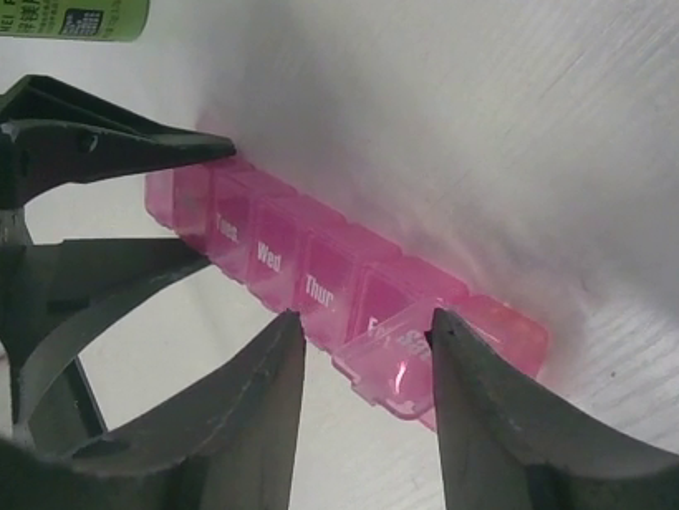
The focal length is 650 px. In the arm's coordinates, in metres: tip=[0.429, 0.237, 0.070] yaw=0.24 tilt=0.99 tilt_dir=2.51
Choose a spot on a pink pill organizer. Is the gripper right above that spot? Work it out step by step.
Pink pill organizer: at (365, 298)
Where the gripper would land: (500, 285)
Offset right in the image: about -0.034 m
Offset up in the image: about -0.006 m
Image right, in the arm's axes = (cos(yaw), sin(yaw)) = (cos(0.24), sin(0.24)) = (0.971, 0.238)
Image up, in the arm's axes = (-sin(yaw), cos(yaw)) = (-0.238, 0.971)
Move = offset right * image right + offset up * image up = -0.034 * (0.971, 0.238) + (-0.006) * (-0.238, 0.971) = (-0.032, -0.014) m
Target = tip + move = (0.429, 0.237) + (-0.032, -0.014) = (0.397, 0.223) m
Length of the move = sqrt((-0.032)^2 + (-0.014)^2) = 0.035 m
Lined up (within 0.02 m)? 0.035 >= 0.02, so no
